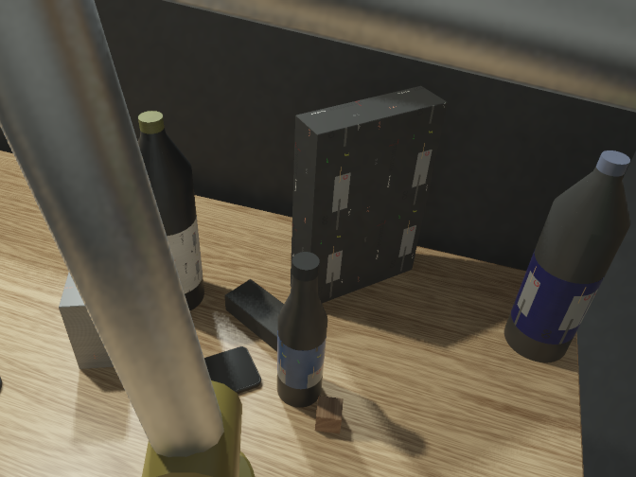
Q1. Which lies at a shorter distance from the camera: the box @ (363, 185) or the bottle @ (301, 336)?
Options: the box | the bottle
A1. the bottle

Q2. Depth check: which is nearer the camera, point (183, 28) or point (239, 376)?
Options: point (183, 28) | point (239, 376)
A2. point (239, 376)

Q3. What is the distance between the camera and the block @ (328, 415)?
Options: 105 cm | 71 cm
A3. 71 cm

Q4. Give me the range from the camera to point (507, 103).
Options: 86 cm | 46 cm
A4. 86 cm

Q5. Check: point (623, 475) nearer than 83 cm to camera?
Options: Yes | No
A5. No

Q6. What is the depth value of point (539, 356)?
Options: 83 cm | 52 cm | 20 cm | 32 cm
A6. 83 cm

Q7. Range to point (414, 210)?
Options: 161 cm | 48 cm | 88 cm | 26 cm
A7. 88 cm

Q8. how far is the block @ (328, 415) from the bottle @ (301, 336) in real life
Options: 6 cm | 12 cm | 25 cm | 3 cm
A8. 12 cm

